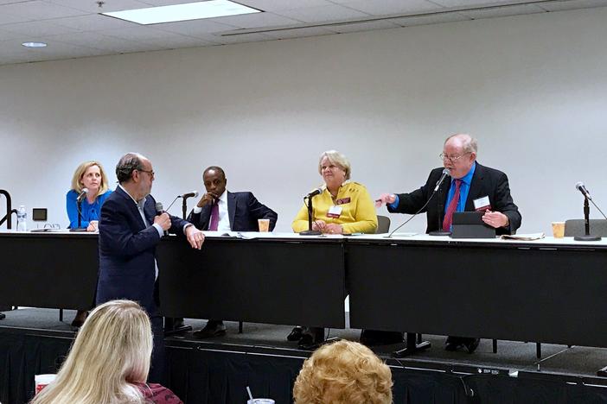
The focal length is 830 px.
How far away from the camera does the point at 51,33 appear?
877 centimetres

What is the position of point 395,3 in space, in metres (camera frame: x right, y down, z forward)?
(0.82, -1.77, 7.35)

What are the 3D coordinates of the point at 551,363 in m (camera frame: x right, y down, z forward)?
(1.41, 0.92, 4.72)

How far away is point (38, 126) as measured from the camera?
36.1 ft

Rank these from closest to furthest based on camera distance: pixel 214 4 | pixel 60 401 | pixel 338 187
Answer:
1. pixel 60 401
2. pixel 338 187
3. pixel 214 4

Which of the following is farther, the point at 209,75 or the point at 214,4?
the point at 209,75

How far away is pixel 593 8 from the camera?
764cm

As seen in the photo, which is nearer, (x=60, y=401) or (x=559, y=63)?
(x=60, y=401)

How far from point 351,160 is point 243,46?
1.92 meters

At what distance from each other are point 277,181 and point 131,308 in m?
6.86

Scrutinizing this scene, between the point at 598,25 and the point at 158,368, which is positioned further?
the point at 598,25

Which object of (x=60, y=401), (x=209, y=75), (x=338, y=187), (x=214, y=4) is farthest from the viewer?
(x=209, y=75)

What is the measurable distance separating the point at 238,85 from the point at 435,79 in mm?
2400

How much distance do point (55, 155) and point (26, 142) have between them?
0.59 metres

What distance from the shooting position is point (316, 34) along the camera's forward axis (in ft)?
29.3

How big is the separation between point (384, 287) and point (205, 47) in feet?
18.9

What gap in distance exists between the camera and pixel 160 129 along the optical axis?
10094 millimetres

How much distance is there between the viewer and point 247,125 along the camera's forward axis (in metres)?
9.53

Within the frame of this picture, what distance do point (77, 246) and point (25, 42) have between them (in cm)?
448

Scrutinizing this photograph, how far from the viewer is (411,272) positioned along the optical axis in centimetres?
466

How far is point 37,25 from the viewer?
8.27m

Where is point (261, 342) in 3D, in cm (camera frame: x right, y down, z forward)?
(-28, 93, 548)

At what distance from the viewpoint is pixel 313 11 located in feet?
25.3
